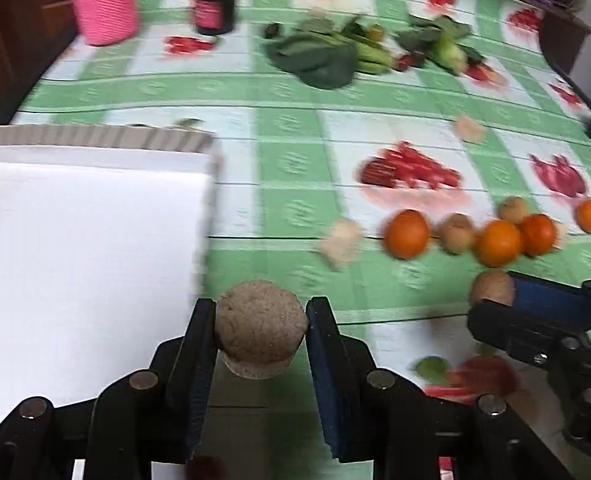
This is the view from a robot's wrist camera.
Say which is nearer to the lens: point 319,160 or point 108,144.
point 108,144
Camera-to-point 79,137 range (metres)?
0.227
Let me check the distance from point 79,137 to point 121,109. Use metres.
0.085
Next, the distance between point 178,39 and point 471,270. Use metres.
0.398
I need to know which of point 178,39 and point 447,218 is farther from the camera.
point 178,39
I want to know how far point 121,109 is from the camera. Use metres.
0.298
